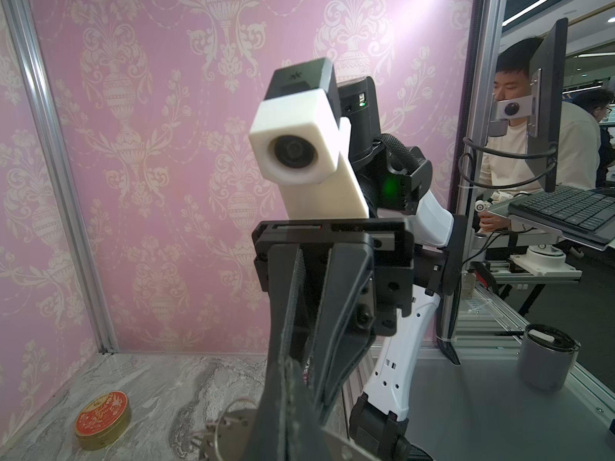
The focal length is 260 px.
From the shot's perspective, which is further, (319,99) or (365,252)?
(365,252)

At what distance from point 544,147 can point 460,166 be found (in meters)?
0.150

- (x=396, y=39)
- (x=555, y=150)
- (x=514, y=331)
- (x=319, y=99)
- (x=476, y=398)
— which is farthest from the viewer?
(x=514, y=331)

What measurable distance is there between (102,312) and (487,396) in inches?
41.14

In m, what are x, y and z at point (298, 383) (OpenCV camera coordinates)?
(-0.003, 0.044, 0.080)

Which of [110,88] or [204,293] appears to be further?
[204,293]

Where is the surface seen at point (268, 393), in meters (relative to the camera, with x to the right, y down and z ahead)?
(-0.012, 0.045, 0.077)

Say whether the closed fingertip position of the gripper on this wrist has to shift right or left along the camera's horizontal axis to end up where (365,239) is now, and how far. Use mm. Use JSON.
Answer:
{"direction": "right", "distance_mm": 40}

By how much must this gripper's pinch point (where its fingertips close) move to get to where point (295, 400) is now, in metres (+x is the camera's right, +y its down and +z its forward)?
(0.005, -0.005, -0.021)

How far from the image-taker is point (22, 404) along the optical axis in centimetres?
55.0

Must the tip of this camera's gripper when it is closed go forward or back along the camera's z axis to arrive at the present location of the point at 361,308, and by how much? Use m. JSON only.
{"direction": "forward", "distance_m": 0.059}

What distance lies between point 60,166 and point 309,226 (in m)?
0.790

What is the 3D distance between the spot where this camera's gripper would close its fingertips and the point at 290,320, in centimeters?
3.2

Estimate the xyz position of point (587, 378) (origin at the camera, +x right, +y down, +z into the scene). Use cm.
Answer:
(64.9, 32.3, 66.8)

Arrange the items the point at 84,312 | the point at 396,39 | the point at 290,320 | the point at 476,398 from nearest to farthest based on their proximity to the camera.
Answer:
1. the point at 290,320
2. the point at 396,39
3. the point at 476,398
4. the point at 84,312

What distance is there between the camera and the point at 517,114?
55.5cm

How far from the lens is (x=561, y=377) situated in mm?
621

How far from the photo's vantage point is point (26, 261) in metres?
0.557

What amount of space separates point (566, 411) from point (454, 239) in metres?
0.484

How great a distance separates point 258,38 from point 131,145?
39.7cm

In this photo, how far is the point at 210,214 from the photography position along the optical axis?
67.7cm

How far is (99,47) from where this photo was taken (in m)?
0.559

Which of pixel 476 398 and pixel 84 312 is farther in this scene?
pixel 84 312

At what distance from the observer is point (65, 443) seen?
1.659 feet

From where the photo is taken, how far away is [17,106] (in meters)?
0.533

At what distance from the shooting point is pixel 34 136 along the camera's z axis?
56.9 cm

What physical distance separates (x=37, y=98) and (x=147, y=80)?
266mm
